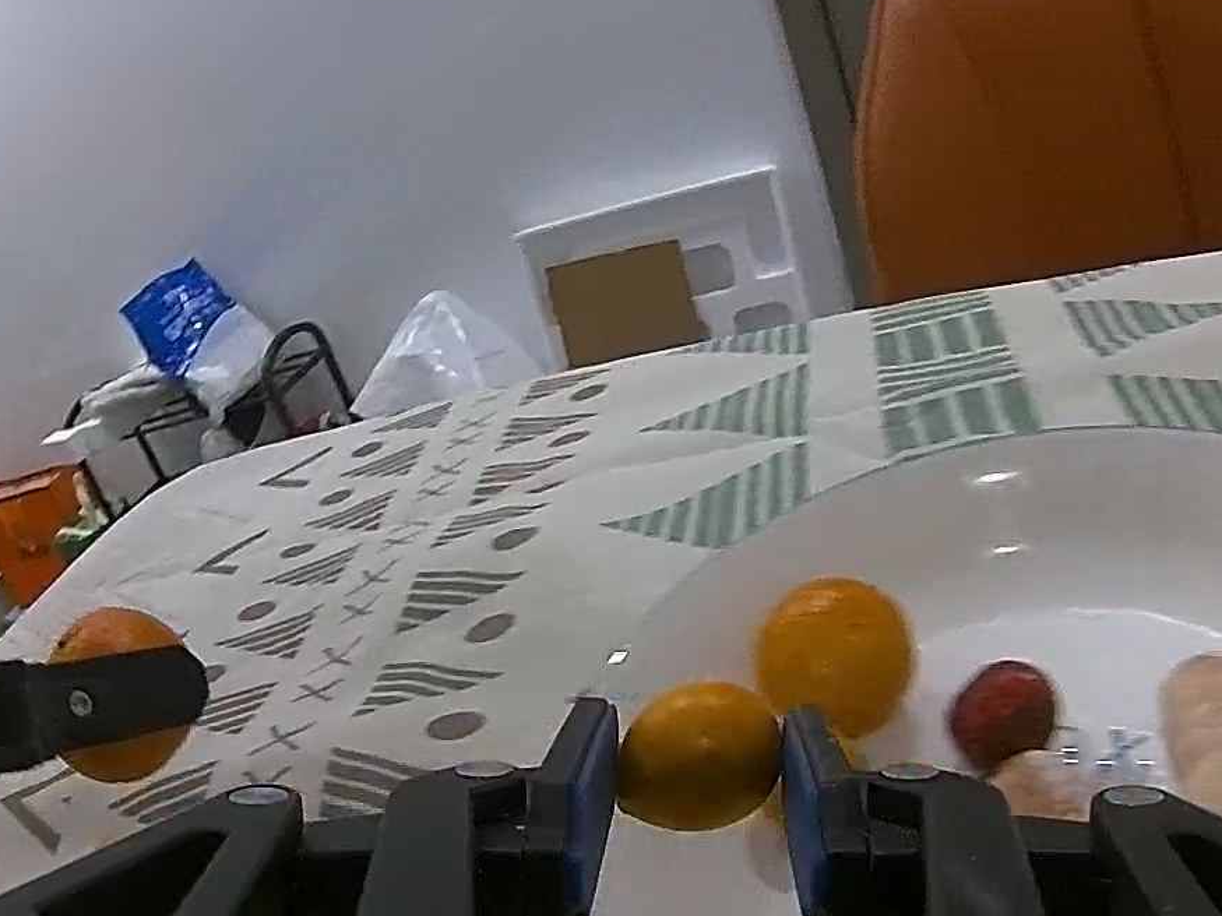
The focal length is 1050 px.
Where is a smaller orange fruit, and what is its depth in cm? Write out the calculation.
Position in the image: (694, 765)
Edge pixels: (697, 683), (697, 830)
Apparent span = 830 - 683 = 147 px
True span ≈ 1.9 cm
Distance = focal length × true span / apparent span = 1050 × 1.9 / 147 = 13.6 cm
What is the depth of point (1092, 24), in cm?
64.4
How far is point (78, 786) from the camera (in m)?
0.32
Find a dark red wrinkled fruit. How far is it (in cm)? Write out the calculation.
Position in the image: (1006, 710)
Edge pixels: (951, 737), (1053, 688)
Apparent span = √((1053 - 951)² + (737 - 688)²) = 113 px
True span ≈ 2.5 cm
Distance = focal length × true span / apparent span = 1050 × 2.5 / 113 = 23.2 cm
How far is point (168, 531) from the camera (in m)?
0.53
